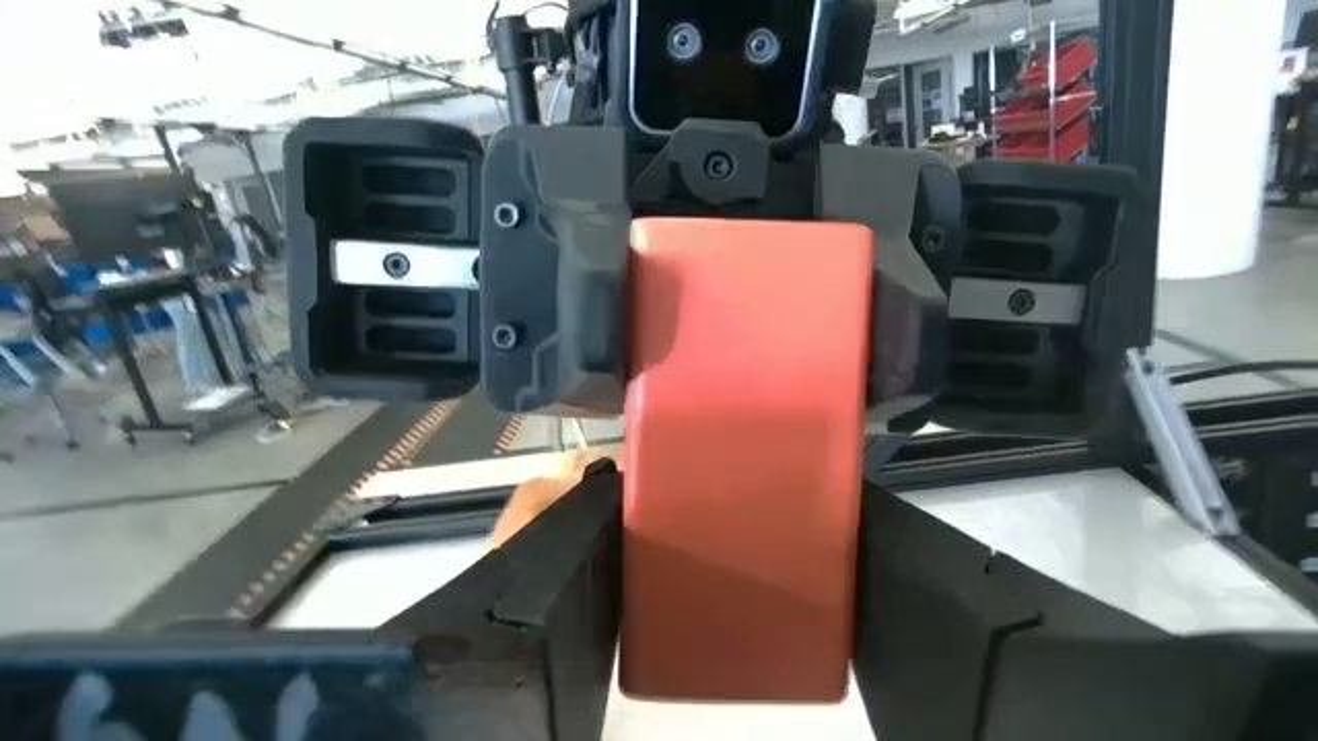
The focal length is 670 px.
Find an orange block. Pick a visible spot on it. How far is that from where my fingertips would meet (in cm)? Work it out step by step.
Where the fingertips would meet: pixel (726, 493), depth ≈ 11.0 cm
Orange block: pixel (748, 287), depth ≈ 8.6 cm
Ahead = object depth - fingertip depth = 8.6 - 11.0 = -2.4 cm
Right of the fingertips ≈ 0.1 cm
Down from the fingertips ≈ -3.1 cm
Distance = √(ahead² + right² + down²) = √((-2.4)² + 0.1² + (-3.1)²) = 3.9 cm
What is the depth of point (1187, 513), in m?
0.476
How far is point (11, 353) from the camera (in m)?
3.788
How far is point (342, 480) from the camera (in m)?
2.825
